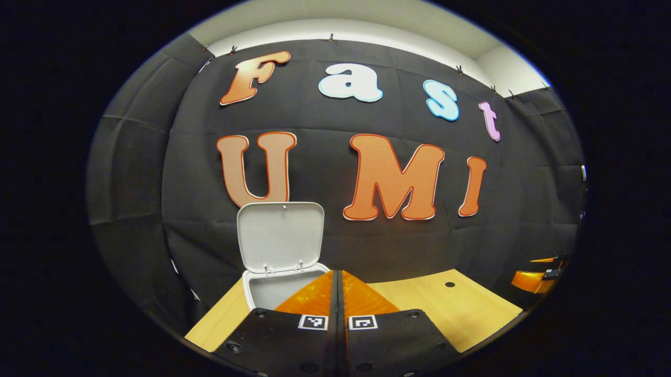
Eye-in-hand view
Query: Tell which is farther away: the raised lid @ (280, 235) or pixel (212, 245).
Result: Pixel (212, 245)
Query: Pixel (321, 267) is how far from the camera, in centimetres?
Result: Around 42.6 centimetres
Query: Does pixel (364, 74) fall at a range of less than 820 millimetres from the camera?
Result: Yes
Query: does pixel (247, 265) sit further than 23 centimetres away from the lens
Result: Yes
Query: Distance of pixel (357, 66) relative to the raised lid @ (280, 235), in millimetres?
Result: Around 729 millimetres
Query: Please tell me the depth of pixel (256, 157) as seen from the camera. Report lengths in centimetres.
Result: Around 51.1 centimetres
